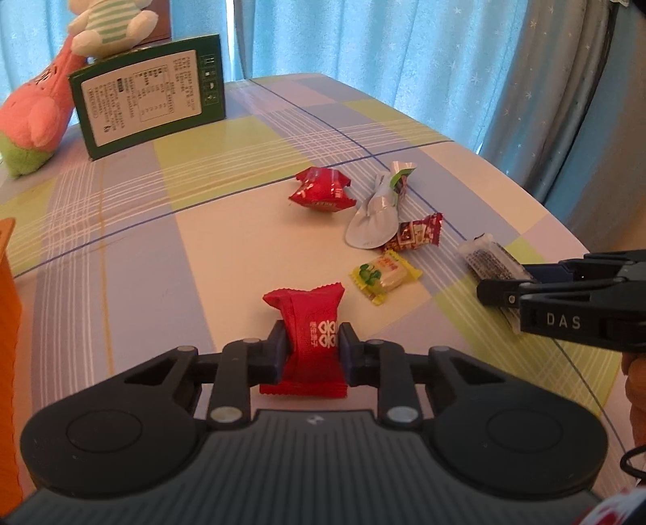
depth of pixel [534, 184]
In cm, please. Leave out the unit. 99.9
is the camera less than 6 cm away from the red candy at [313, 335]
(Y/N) N
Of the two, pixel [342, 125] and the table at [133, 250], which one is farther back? pixel [342, 125]
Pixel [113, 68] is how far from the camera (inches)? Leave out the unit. 9.8
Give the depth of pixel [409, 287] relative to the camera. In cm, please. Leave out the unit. 20.9
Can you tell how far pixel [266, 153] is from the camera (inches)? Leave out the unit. 12.6
